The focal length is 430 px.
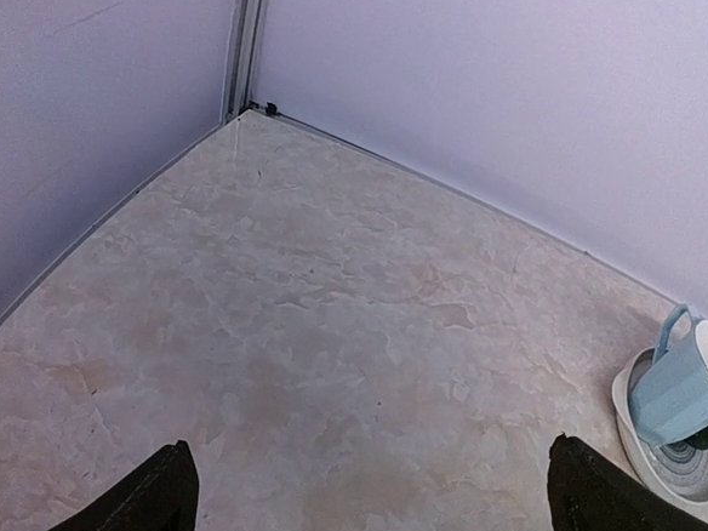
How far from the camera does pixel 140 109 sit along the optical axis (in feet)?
1.313

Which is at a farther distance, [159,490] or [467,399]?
[467,399]

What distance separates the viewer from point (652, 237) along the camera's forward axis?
0.488 metres

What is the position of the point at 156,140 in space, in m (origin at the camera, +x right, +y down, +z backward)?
(-0.233, -0.147, -0.456)

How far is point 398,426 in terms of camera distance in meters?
0.300

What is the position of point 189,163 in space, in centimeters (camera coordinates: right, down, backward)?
(-18.2, -11.3, -44.3)

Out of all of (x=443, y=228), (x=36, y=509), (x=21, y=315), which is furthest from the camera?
(x=443, y=228)

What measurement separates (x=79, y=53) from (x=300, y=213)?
0.265m

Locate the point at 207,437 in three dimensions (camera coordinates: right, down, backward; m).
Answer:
(-0.098, 0.115, -0.261)

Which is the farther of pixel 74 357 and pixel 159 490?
pixel 74 357

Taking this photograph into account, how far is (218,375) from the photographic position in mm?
293

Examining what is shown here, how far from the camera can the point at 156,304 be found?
31.7 cm

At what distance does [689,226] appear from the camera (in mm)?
454

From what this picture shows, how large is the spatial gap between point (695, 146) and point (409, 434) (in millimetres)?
470

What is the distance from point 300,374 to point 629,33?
0.477 meters

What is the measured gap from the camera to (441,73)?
0.470 m

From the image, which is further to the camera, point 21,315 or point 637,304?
point 637,304

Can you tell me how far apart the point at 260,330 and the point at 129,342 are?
10.3cm

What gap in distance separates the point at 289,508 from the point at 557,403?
9.79 inches

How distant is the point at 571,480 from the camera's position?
7.9 centimetres

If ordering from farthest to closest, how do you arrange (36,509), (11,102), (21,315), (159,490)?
(21,315)
(11,102)
(36,509)
(159,490)

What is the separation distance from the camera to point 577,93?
421mm

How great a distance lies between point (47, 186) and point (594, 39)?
1.877 feet
